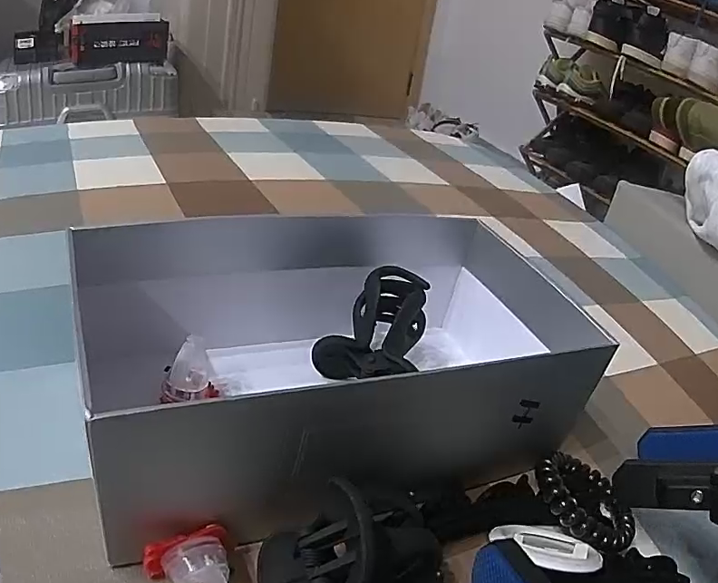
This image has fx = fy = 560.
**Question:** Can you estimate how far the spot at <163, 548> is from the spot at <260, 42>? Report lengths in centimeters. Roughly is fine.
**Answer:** About 161 centimeters.

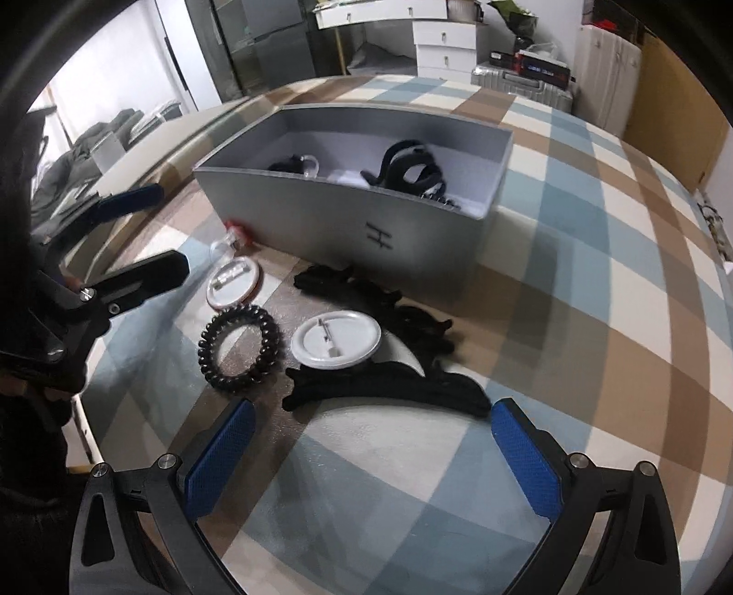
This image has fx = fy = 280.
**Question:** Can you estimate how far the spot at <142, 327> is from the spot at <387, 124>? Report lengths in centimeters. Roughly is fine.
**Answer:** About 23 centimeters.

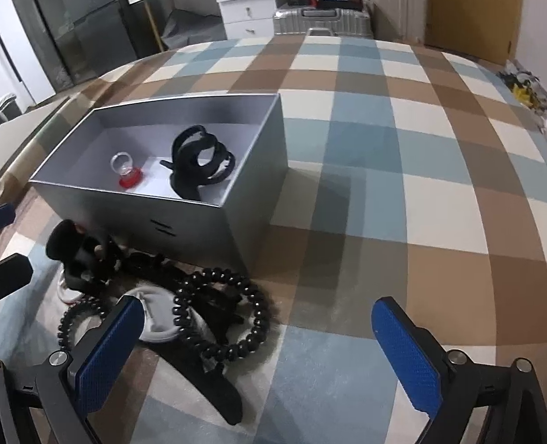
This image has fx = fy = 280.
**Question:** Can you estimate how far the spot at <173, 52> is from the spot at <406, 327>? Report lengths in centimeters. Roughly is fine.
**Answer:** About 58 centimeters.

